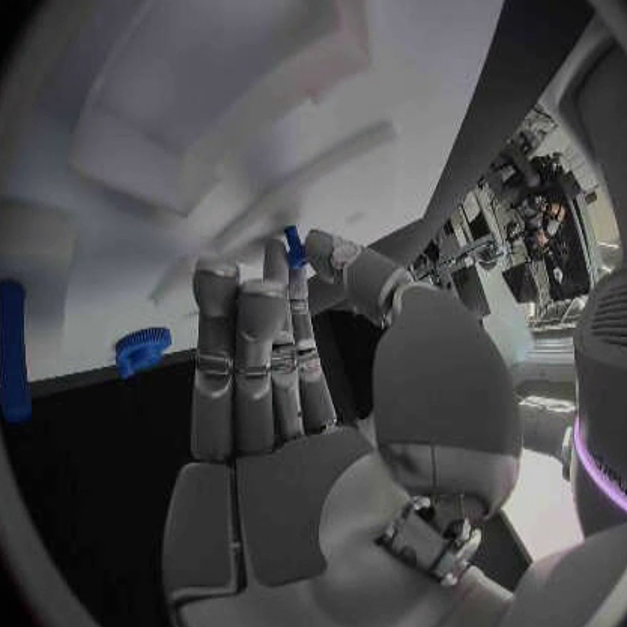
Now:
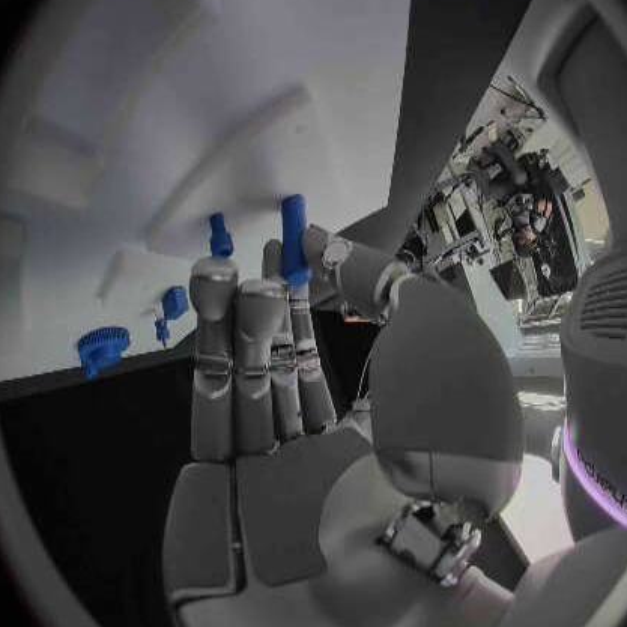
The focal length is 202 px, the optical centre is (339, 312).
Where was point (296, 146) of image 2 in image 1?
[373, 169]
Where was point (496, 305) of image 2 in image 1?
[508, 309]
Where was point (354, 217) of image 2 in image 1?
[394, 228]
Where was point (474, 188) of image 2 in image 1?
[487, 190]
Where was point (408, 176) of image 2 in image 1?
[445, 193]
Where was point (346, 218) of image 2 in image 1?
[388, 229]
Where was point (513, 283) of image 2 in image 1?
[525, 286]
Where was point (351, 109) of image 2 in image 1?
[420, 140]
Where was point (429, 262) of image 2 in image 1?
[442, 264]
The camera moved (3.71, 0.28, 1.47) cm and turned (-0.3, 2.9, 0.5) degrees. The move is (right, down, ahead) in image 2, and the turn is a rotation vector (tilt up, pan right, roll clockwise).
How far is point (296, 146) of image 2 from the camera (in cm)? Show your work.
Match in image 1: (373, 169)
Lens distortion: too large to triangulate
Depth ≈ 9.3 cm
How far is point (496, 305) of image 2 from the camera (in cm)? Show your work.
Match in image 1: (508, 309)
Lens distortion: too large to triangulate
Depth ≈ 257.2 cm
